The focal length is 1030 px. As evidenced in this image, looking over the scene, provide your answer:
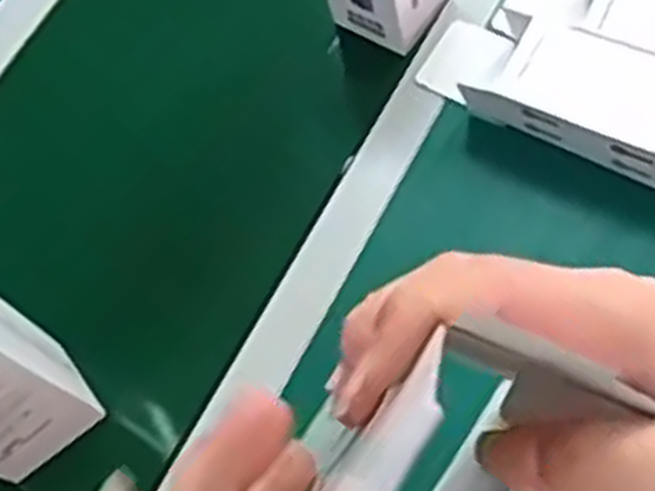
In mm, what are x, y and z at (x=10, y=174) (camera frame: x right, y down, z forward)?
(-250, -58, 887)

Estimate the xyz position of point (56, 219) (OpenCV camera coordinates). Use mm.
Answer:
(-216, -22, 893)

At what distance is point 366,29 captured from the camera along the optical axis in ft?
2.722

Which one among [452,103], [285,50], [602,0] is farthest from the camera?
[285,50]

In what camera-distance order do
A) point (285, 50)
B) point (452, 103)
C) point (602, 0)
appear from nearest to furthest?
point (602, 0) < point (452, 103) < point (285, 50)

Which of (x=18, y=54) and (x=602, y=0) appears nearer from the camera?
(x=602, y=0)

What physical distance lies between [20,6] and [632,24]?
1.615 feet

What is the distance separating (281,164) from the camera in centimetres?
90.0

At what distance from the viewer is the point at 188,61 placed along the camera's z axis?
0.895 m

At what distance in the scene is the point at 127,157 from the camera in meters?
0.903

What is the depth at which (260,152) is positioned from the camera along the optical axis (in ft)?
2.958

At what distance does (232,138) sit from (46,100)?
0.149m

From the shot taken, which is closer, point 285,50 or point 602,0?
point 602,0

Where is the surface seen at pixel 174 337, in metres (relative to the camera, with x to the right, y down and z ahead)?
(-0.124, 0.076, 0.901)

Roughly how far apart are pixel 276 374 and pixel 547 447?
0.551 metres

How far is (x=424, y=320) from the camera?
253mm

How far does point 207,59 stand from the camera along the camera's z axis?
2.932 feet

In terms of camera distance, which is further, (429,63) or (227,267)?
(227,267)

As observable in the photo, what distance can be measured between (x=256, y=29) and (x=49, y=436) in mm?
365

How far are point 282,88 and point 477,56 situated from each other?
0.576 feet

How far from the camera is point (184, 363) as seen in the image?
0.898m

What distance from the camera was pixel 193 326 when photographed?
0.903 meters

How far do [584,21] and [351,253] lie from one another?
255 millimetres
